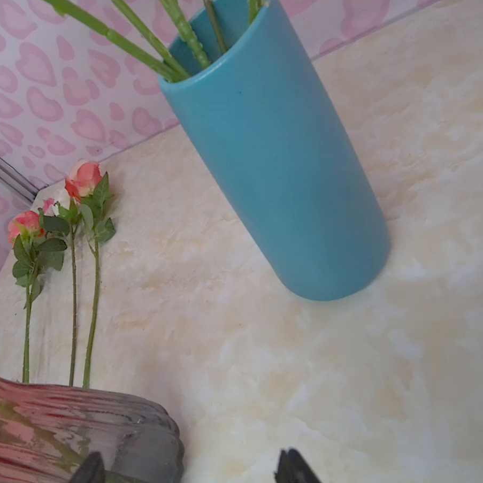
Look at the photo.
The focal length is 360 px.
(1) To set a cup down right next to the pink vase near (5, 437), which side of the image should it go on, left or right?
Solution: left
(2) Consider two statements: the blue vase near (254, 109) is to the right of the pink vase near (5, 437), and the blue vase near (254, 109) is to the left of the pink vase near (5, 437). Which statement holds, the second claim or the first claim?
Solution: the first claim
